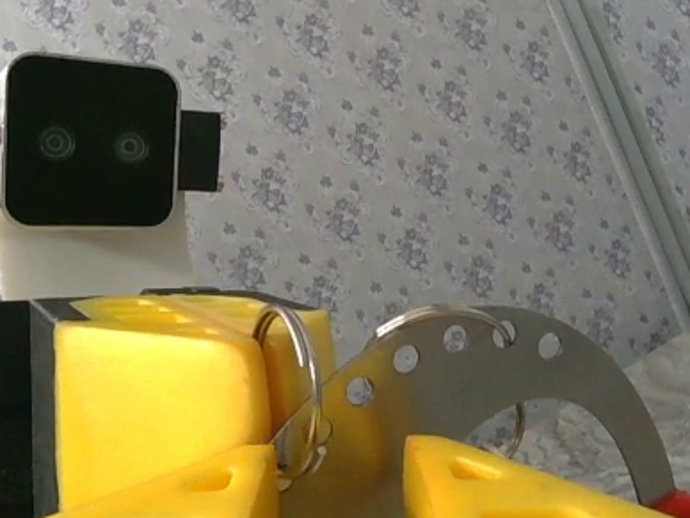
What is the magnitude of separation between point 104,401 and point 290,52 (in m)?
0.68

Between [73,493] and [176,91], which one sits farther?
[176,91]

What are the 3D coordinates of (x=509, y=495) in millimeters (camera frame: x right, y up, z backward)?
(17, -25, -76)

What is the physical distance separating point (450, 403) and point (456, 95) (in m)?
0.72

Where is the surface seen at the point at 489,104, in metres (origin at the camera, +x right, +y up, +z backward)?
(0.168, 0.180, -0.797)

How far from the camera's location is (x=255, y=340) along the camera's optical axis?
0.334 ft

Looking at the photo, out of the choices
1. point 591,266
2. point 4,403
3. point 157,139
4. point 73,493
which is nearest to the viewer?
point 73,493

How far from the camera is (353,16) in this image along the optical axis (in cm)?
75.0

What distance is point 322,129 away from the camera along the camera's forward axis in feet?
2.46

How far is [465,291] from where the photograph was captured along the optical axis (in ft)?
2.64

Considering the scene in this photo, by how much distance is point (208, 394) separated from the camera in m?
0.10

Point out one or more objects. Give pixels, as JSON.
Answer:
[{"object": "wire ring", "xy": [297, 390]}, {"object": "keyring", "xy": [518, 428]}]

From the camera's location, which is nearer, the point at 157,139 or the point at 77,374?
the point at 77,374

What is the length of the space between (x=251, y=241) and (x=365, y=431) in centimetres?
64.8

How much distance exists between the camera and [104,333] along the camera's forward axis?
10.7cm

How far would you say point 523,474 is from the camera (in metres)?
0.08

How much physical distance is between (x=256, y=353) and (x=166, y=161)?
9.7cm

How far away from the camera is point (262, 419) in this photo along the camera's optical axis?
0.315 feet
